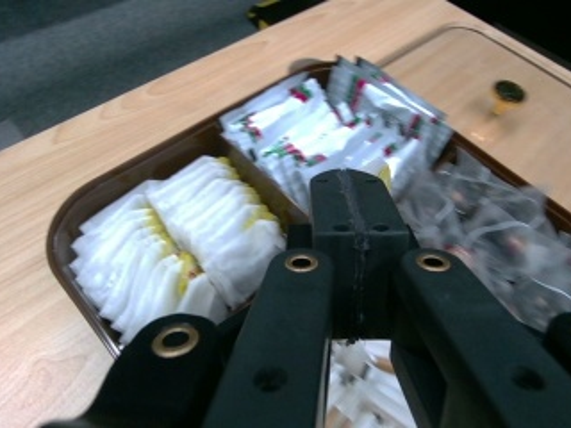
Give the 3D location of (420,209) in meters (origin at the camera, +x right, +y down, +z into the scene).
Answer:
(0.086, -0.003, 0.240)

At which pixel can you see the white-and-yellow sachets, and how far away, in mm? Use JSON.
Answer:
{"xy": [179, 241], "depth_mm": 246}

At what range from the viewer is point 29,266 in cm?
27.1

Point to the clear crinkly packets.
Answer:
[491,232]

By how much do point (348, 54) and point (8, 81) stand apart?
52.58 inches

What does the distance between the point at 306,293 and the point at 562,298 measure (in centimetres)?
19.8

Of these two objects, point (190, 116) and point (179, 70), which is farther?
point (179, 70)

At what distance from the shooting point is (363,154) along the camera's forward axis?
258mm

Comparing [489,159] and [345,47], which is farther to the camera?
[345,47]

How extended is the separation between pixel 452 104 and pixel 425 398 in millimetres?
371

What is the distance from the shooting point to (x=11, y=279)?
266mm

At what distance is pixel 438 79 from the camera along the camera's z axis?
1.308 feet

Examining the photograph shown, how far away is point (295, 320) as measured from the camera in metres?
0.06

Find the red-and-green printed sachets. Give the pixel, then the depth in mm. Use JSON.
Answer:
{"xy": [331, 134], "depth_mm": 271}

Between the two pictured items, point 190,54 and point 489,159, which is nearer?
point 489,159

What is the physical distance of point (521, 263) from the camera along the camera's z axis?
21.7 centimetres

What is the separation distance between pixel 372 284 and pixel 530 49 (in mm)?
492

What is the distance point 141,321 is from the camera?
0.21 metres

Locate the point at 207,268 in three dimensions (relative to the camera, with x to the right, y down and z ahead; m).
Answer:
(-0.046, 0.033, 0.237)

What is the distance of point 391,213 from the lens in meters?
0.10
